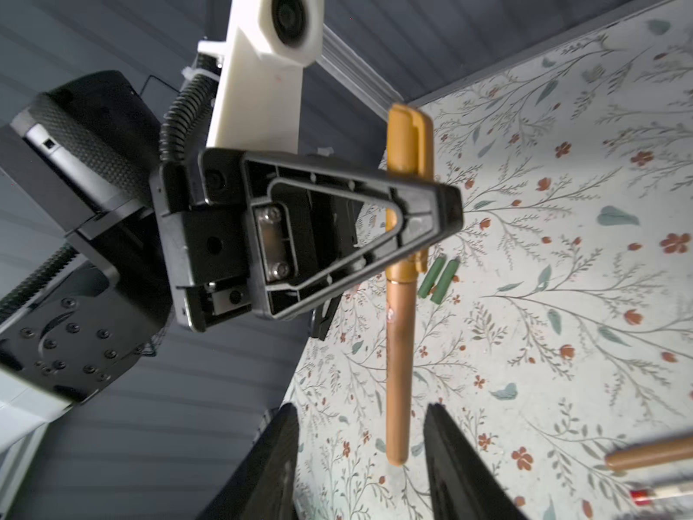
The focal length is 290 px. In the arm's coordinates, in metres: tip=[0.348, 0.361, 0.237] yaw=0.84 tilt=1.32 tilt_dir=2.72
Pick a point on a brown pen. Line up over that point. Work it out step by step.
Brown pen: pixel (408, 125)
Going straight down, the gripper lands at: (616, 478)
Error right in the picture ≈ 0.055 m (as if seen from straight overhead; perspective puts the point's pixel left of the landing spot)
Error up in the picture ≈ 0.066 m
Picture right, in the arm's axes = (cos(yaw), sin(yaw)) = (cos(0.84), sin(0.84)) = (0.667, 0.745)
Picture up, in the arm's axes = (-sin(yaw), cos(yaw)) = (-0.745, 0.667)
Move = error right · picture right + error up · picture up = 0.055 · (0.667, 0.745) + 0.066 · (-0.745, 0.667) = (-0.012, 0.085) m
Target = tip + move = (0.348, 0.361) + (-0.012, 0.085) = (0.336, 0.446) m
Length of the move = √((-0.012)² + 0.085²) = 0.086 m
Already lined up (within 0.02 m)? 0.086 ≥ 0.02, so no
